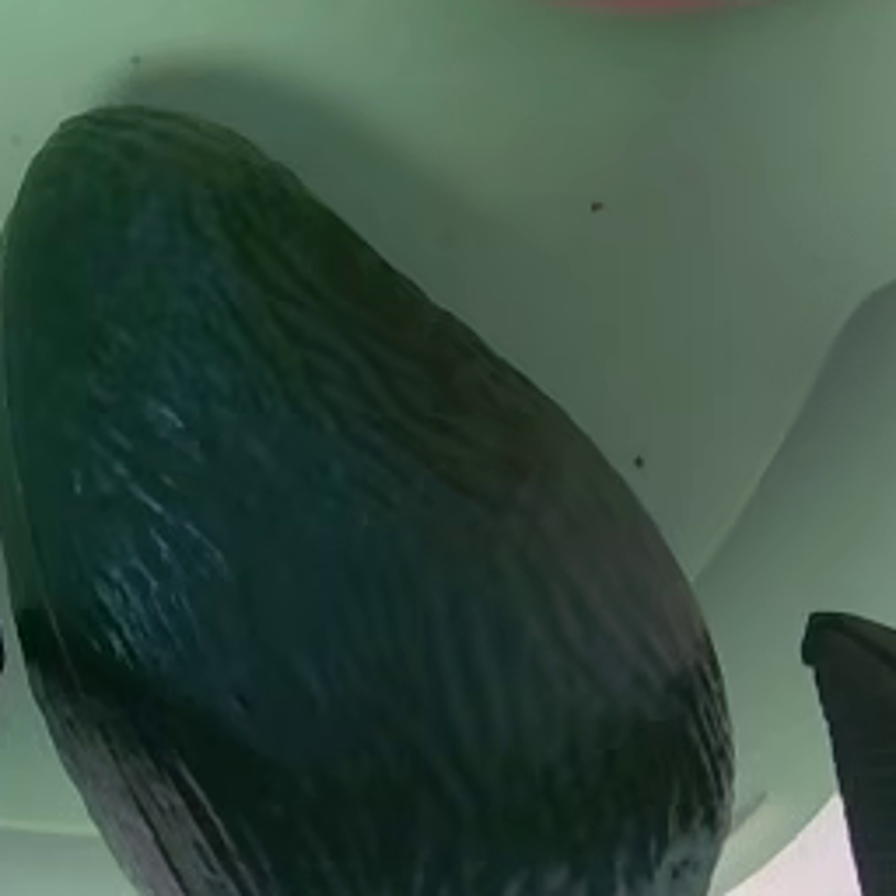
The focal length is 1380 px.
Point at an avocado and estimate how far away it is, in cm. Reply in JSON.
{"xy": [369, 652], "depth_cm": 10.7}
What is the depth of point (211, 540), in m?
0.11
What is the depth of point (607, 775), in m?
0.11
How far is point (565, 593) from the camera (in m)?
0.11
